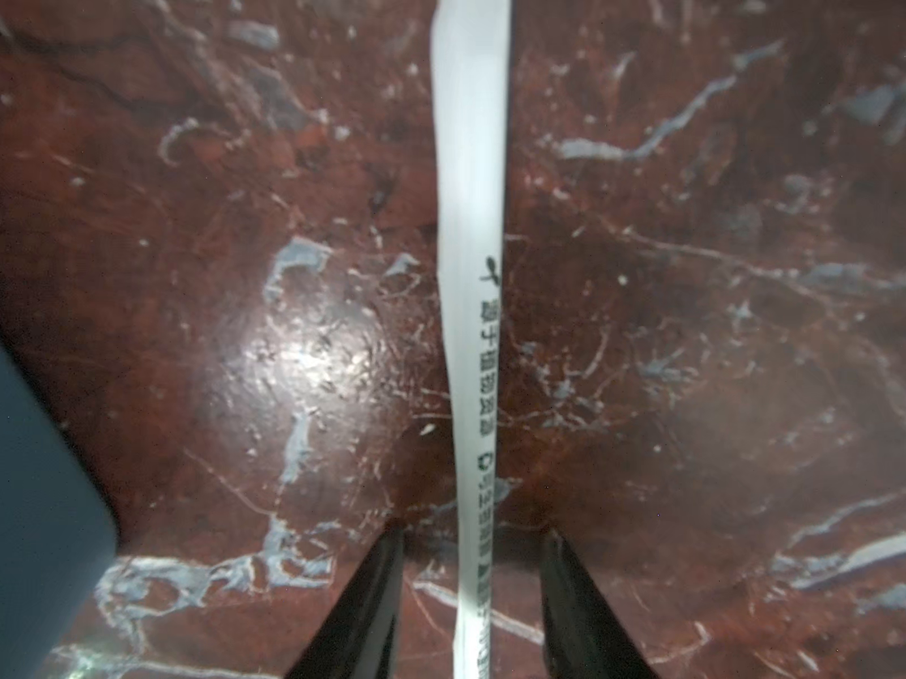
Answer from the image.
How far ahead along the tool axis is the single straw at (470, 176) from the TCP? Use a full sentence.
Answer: The approach depth from the fingertips to the single straw at (470, 176) is about 0.9 centimeters.
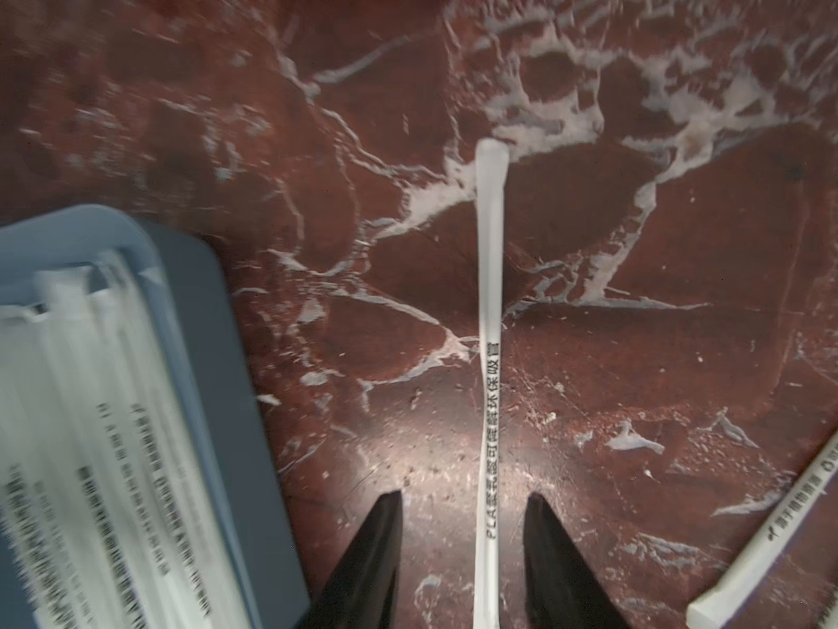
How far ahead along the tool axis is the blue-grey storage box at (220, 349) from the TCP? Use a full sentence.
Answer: The approach depth from the fingertips to the blue-grey storage box at (220, 349) is about 7.8 centimeters.
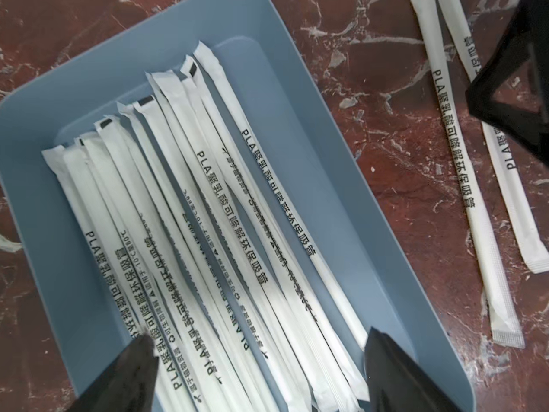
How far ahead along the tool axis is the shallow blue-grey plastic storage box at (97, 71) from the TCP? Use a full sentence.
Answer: The approach depth from the fingertips to the shallow blue-grey plastic storage box at (97, 71) is about 13.5 centimeters.
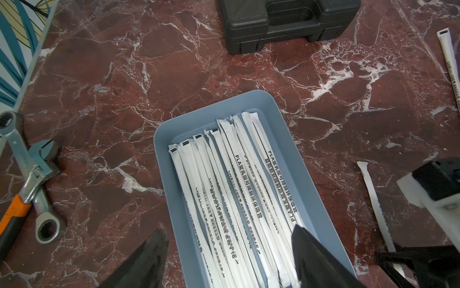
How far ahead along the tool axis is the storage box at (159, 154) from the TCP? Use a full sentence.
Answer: The approach depth from the fingertips to the storage box at (159, 154) is about 13.4 centimeters.
